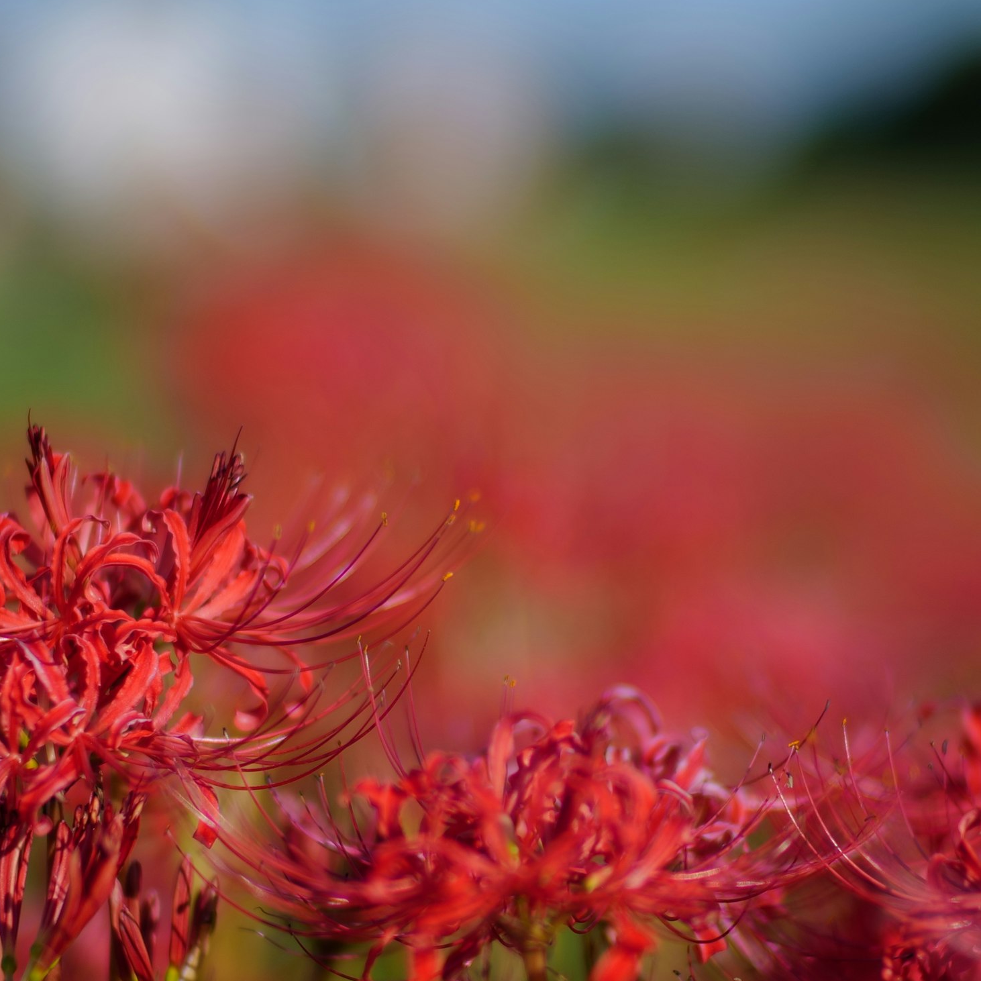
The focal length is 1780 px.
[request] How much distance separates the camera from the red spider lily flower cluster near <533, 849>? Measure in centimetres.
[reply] 43.9 cm
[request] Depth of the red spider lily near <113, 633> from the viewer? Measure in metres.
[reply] 0.449 m
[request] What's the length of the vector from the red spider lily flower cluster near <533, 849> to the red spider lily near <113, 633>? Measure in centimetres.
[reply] 11.9 cm
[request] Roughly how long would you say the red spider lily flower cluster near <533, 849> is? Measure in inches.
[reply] 5.2 in
